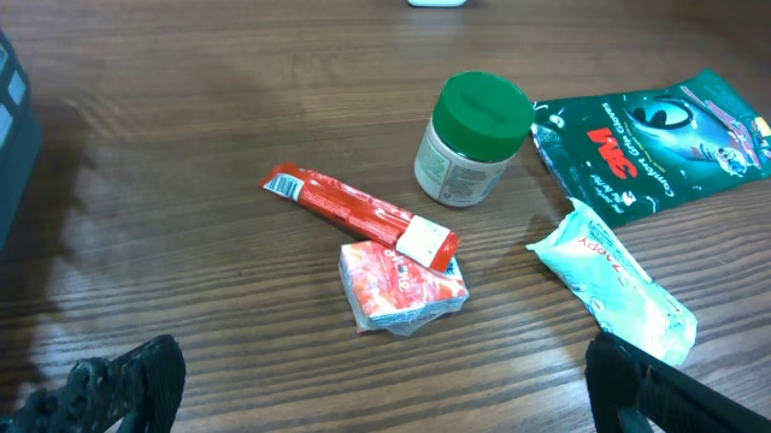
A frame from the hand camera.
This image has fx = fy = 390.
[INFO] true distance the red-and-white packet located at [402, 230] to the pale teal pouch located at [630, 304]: 7in.
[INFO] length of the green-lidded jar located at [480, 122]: 4in.
